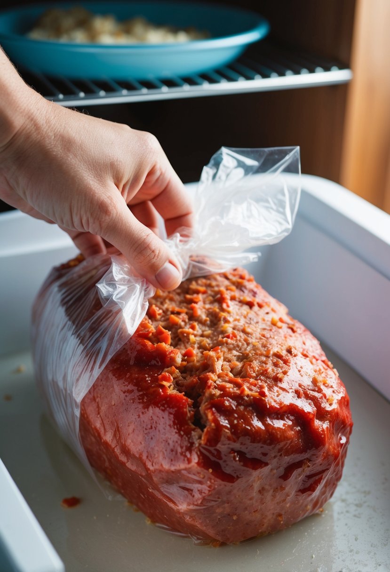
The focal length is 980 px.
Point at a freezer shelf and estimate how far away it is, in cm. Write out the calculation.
Position in the image: (211, 83)
Opposite edges: (42, 94), (346, 67)
Size in the image = √((346 − 42)² + (94 − 67)²) = 305 px
Physical size ≈ 40.0 cm
Depth = focal length × physical size ÷ size in the image = 980 × 40.0 ÷ 305 = 128.5 cm
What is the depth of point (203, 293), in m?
0.984
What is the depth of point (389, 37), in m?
1.324
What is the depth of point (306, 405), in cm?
86.9
